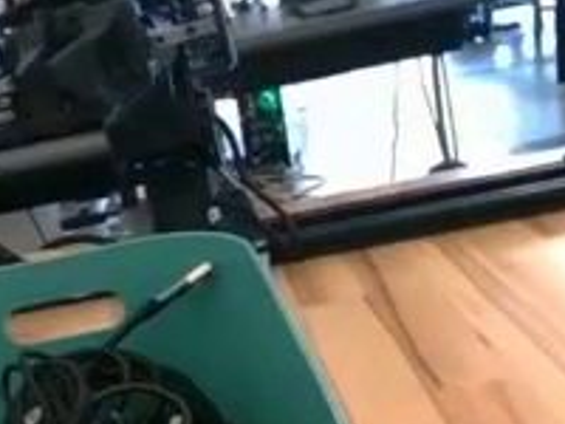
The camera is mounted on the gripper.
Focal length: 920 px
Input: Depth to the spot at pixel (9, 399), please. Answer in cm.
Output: 36.5cm
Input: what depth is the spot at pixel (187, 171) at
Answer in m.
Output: 0.713m
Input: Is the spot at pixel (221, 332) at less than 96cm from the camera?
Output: yes
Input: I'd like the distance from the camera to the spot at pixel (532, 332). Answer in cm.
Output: 56.0cm
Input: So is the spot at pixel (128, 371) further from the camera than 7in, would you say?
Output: yes
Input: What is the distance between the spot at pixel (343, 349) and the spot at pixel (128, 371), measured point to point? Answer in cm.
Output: 21.2cm
